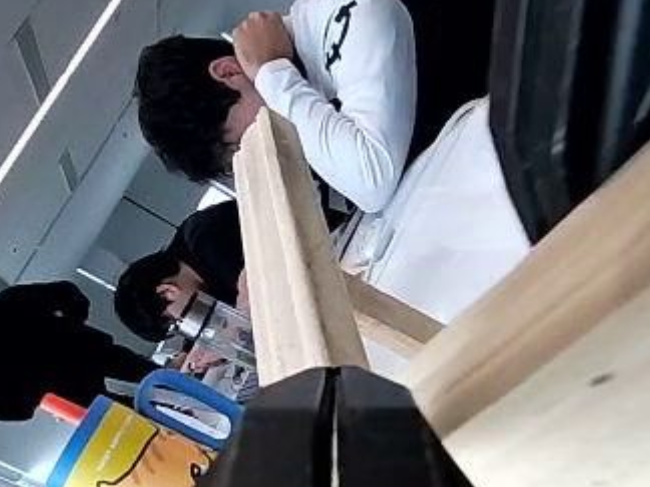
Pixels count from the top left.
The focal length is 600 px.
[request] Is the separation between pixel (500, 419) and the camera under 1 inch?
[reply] no
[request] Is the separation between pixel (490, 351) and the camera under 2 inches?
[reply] no
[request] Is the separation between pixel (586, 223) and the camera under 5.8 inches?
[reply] yes
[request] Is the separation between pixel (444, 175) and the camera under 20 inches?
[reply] no
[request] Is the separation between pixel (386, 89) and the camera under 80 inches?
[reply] yes
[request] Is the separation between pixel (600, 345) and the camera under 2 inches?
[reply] no
